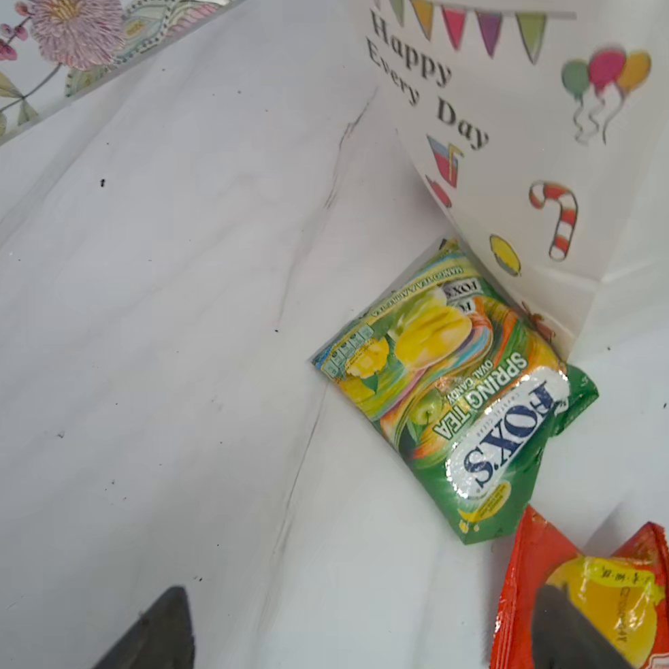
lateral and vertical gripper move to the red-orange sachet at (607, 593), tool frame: right: 4.9 inches, down: 4.7 inches
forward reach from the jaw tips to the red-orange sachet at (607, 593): 3.7 inches
